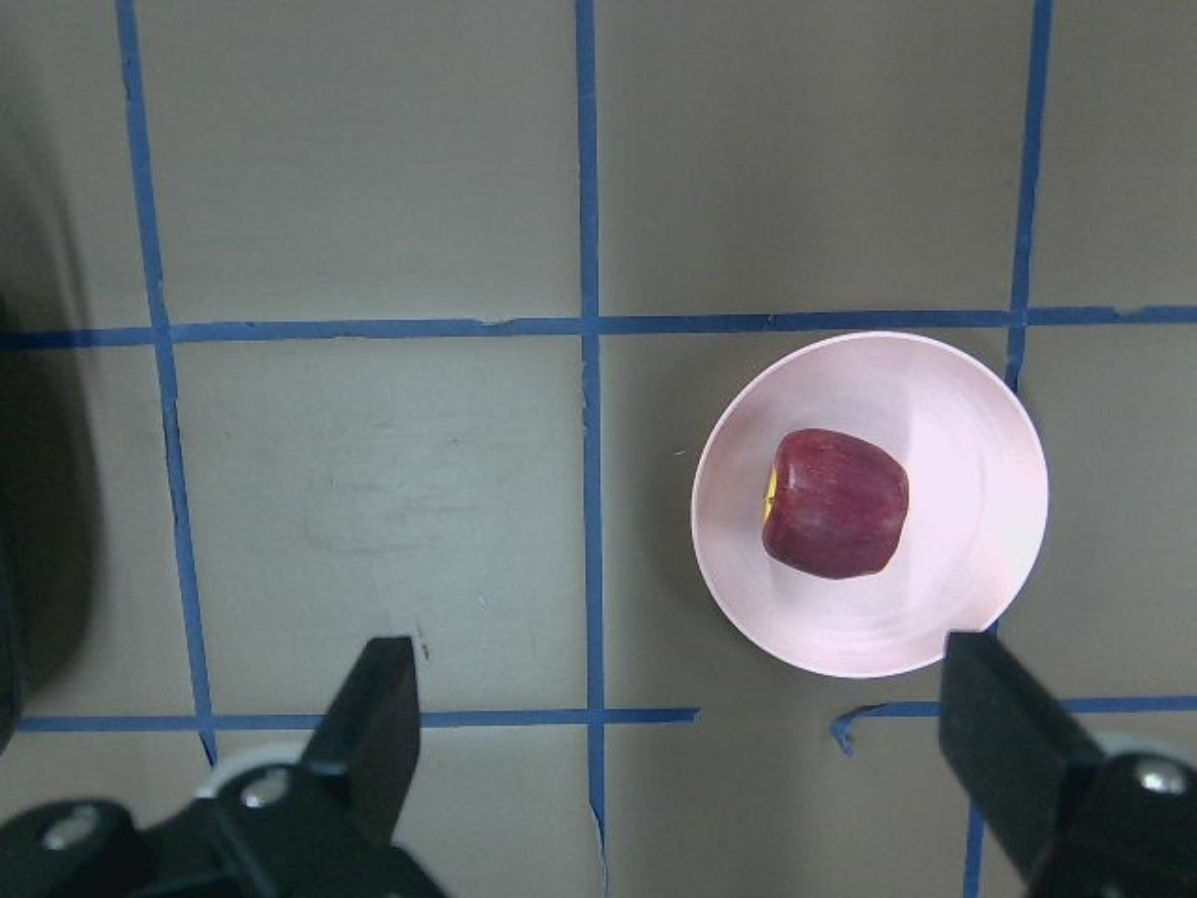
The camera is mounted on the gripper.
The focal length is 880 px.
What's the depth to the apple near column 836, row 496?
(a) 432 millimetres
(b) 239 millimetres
(a) 432 millimetres
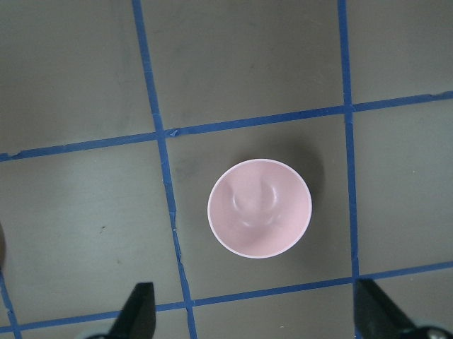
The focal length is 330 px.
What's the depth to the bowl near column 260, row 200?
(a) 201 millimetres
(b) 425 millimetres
(b) 425 millimetres
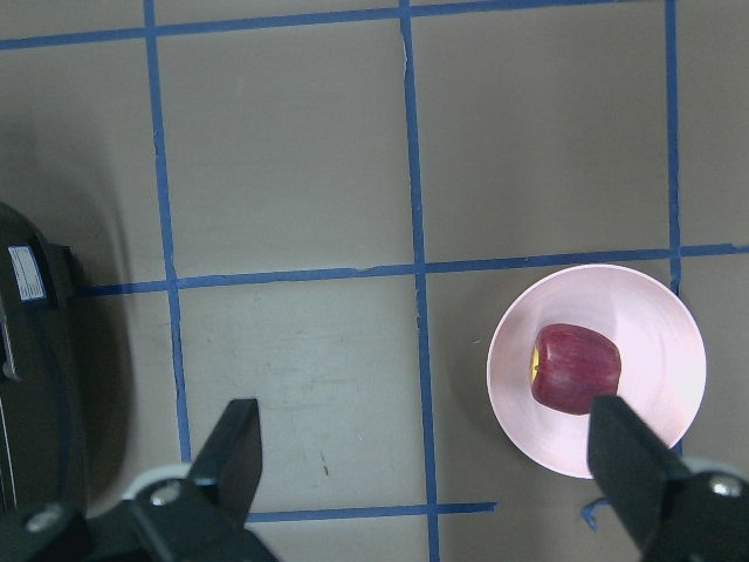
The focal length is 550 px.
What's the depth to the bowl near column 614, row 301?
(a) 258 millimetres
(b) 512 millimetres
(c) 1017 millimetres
(b) 512 millimetres
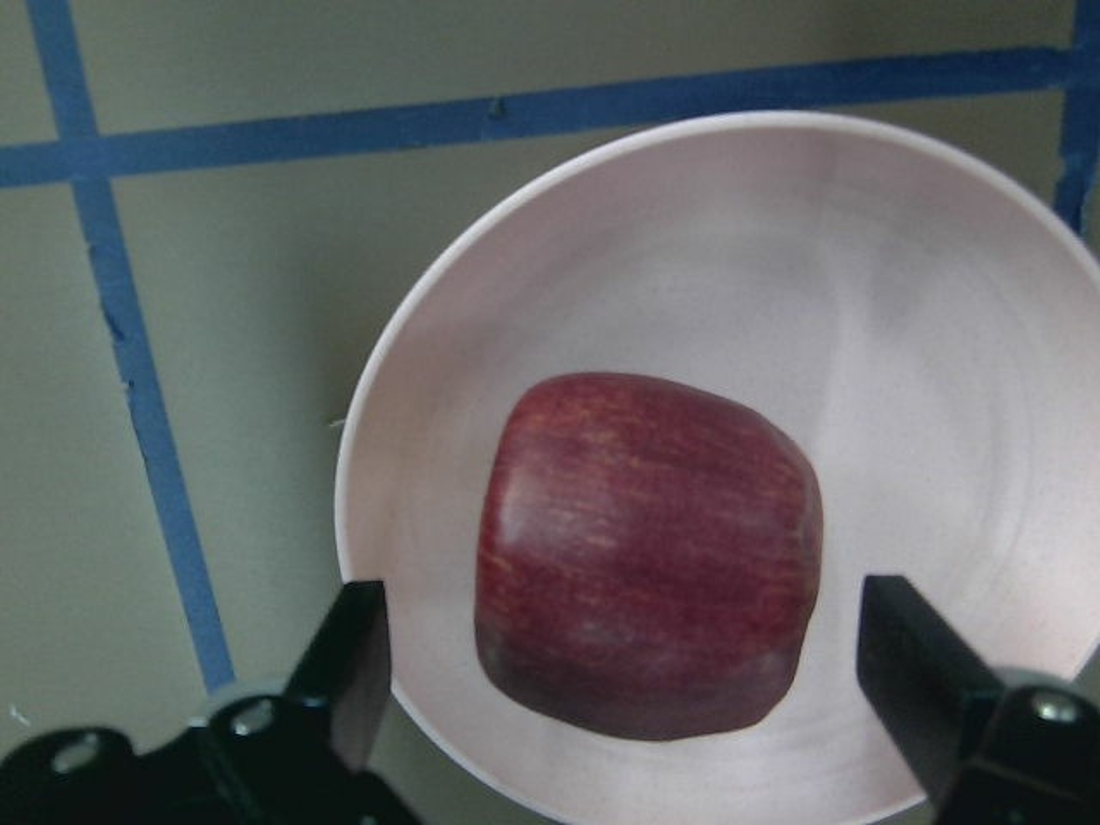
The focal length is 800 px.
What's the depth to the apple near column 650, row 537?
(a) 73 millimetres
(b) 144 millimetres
(b) 144 millimetres
